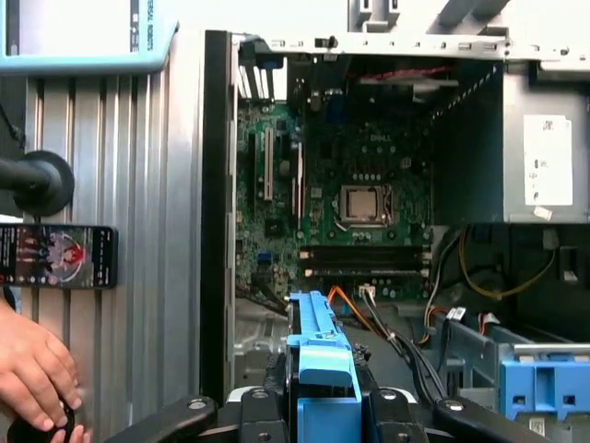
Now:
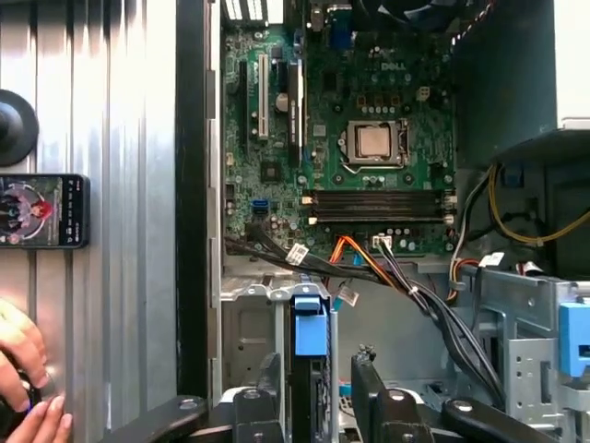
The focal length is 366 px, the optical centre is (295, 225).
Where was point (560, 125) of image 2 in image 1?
[505, 220]
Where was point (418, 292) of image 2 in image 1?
[395, 337]
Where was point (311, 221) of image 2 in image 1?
[307, 272]
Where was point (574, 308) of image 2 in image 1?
[510, 367]
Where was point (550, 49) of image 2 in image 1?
[500, 156]
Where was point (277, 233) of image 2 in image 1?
[278, 281]
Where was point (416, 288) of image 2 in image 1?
[393, 334]
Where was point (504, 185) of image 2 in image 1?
[474, 240]
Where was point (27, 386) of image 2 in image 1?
[62, 406]
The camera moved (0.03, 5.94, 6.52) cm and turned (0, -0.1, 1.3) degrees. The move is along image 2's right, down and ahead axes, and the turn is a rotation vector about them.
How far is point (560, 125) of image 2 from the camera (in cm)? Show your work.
In image 1: (505, 220)
Lens distortion: small
Corrected for the turn = (505, 220) rotated by (0, 0.1, -1.3) degrees = (506, 215)
Shift in y = 215 − 125 = 90 px
Pixels from centre = 215 − 225 = -10 px
Depth = (focal length × move down − pixels from centre × move ahead) ÷ shift = (366 × 5.94 − (-10) × 6.52) ÷ 90 = (2174.04 − (-65.2)) ÷ 90 = 2239.24 ÷ 90 = 24.9 cm
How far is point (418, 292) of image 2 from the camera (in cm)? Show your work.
In image 1: (395, 337)
Lens distortion: small
Corrected for the turn = (395, 337) rotated by (0, 0.1, -1.3) degrees = (398, 335)
Shift in y = 335 − 292 = 43 px
Pixels from centre = 335 − 225 = 110 px
Depth = (focal length × move down − pixels from centre × move ahead) ÷ shift = (366 × 5.94 − 110 × 6.52) ÷ 43 = (2174.04 − 717.2) ÷ 43 = 1456.84 ÷ 43 = 33.9 cm
